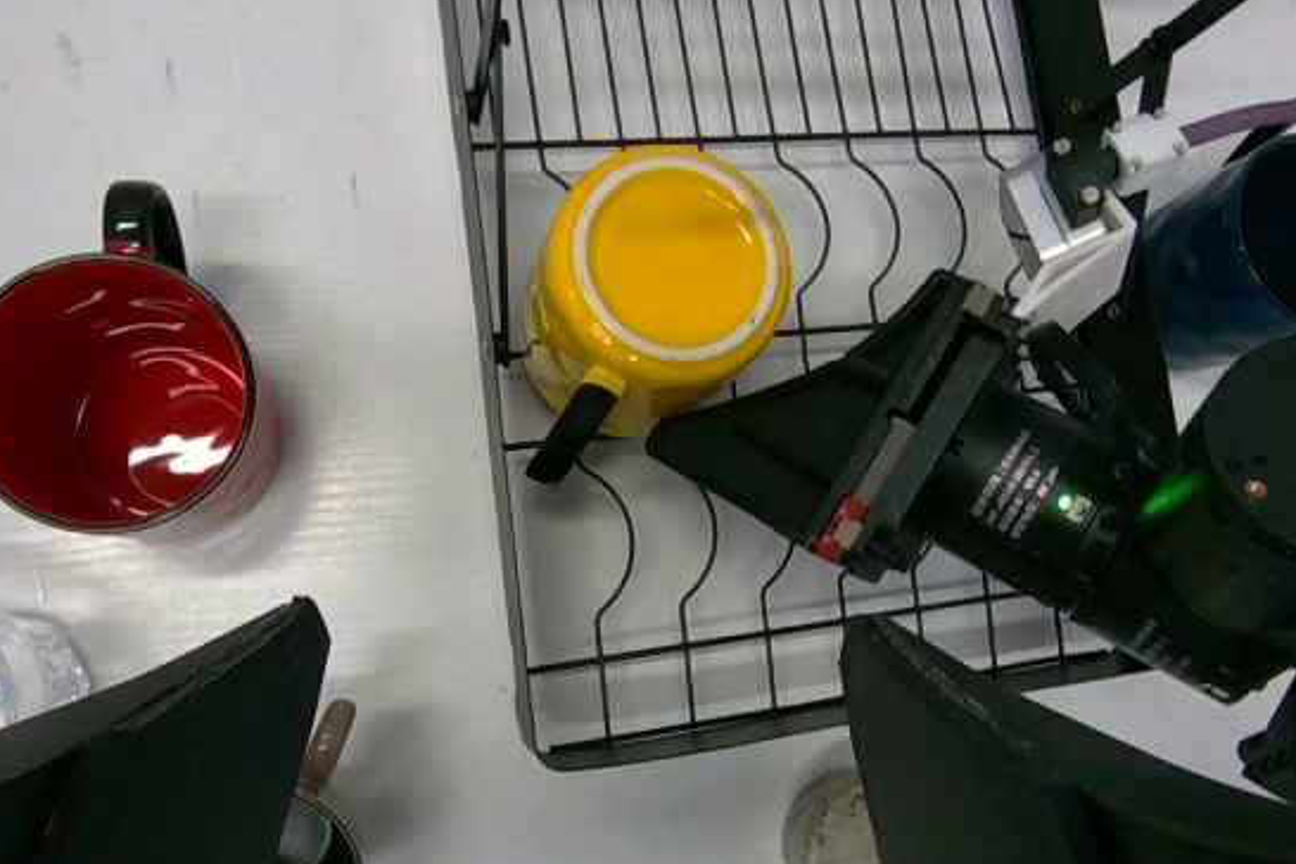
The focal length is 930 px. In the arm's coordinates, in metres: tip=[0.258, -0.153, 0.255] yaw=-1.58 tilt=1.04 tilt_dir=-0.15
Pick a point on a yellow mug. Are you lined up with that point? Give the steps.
Yellow mug: at (661, 286)
Where the gripper would land if lowered straight down: (466, 638)
Gap right in the picture ≈ 0.052 m
Gap up in the picture ≈ 0.117 m
Picture right, in the arm's axes = (cos(yaw), sin(yaw)) = (cos(-1.58), sin(-1.58)) = (-0.009, -1.000)
Picture up, in the arm's axes = (-sin(yaw), cos(yaw)) = (1.000, -0.009)
Move = gap right · picture right + gap up · picture up = 0.052 · (-0.009, -1.000) + 0.117 · (1.000, -0.009) = (0.117, -0.053) m
Goal = tip + move = (0.258, -0.153) + (0.117, -0.053) = (0.375, -0.206) m
Distance to move = √(0.117² + (-0.053)²) = 0.128 m
Lined up (within 0.02 m)? 0.128 ≥ 0.02, so no
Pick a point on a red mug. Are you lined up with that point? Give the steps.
Red mug: at (108, 404)
Where the gripper would land if lowered straight down: (466, 638)
Gap right in the picture ≈ -0.144 m
Gap up in the picture ≈ 0.088 m
Picture right, in the arm's axes = (cos(yaw), sin(yaw)) = (cos(-1.58), sin(-1.58)) = (-0.009, -1.000)
Picture up, in the arm's axes = (-sin(yaw), cos(yaw)) = (1.000, -0.009)
Move = gap right · picture right + gap up · picture up = -0.144 · (-0.009, -1.000) + 0.088 · (1.000, -0.009) = (0.089, 0.143) m
Goal = tip + move = (0.258, -0.153) + (0.089, 0.143) = (0.347, -0.010) m
Distance to move = √(0.089² + 0.143²) = 0.168 m
Lined up (within 0.02 m)? 0.168 ≥ 0.02, so no
